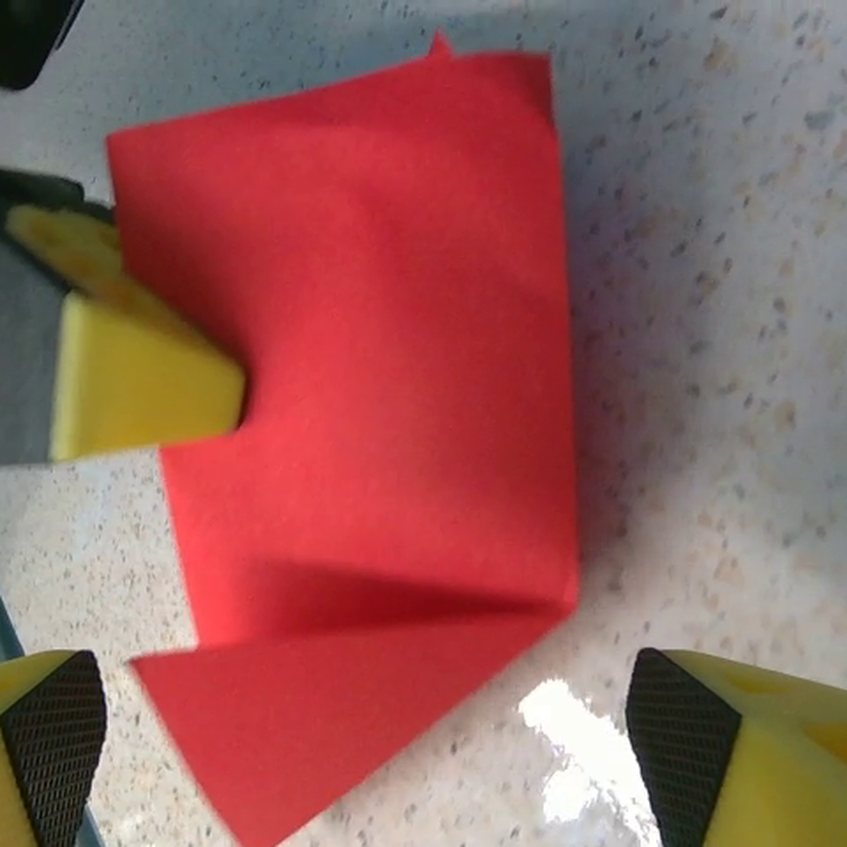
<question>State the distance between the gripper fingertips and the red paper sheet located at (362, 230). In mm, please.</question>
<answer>82 millimeters</answer>
